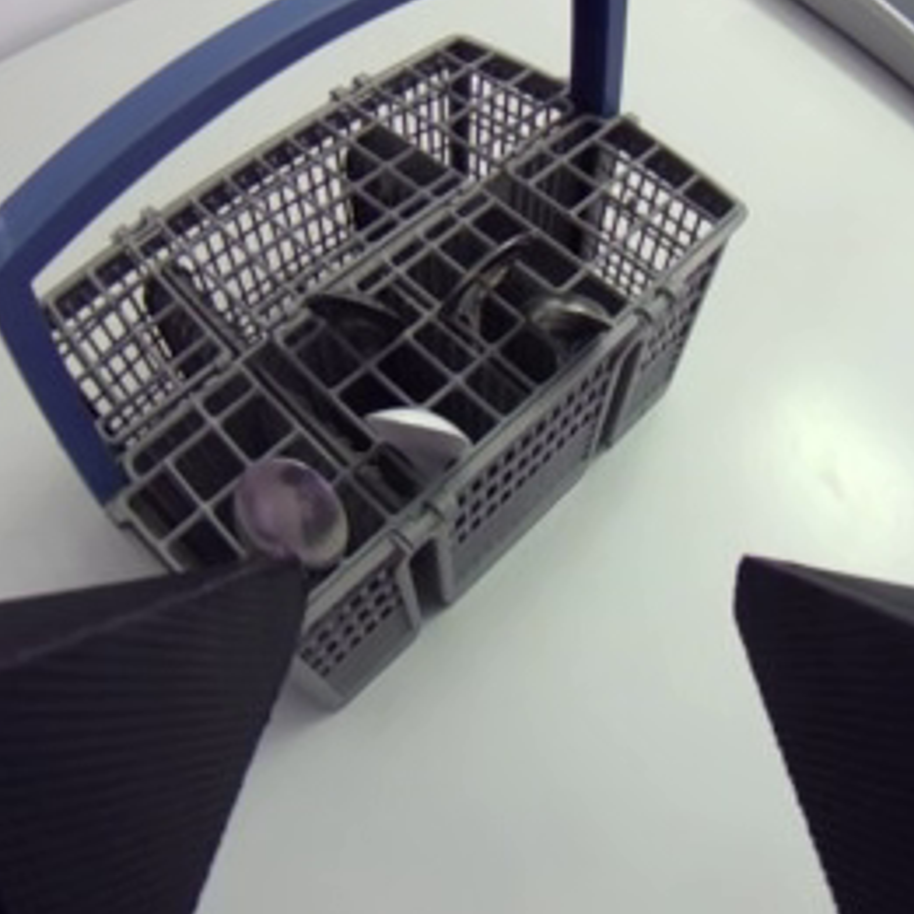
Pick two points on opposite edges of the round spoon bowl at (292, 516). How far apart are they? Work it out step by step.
Actual size ≈ 2.7 cm
Edges: (236, 497), (345, 524)
Apparent size = √((345 − 236)² + (524 − 497)²) = 112 px
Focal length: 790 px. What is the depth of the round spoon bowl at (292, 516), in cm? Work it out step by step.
Depth = focal length × actual size / apparent size = 790 × 2.7 / 112 = 19.0 cm
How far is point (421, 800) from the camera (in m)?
0.266
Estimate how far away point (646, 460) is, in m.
0.348
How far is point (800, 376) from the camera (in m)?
0.376
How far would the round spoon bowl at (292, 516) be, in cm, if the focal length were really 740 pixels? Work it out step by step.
Depth = focal length × actual size / apparent size = 740 × 2.7 / 112 = 17.8 cm
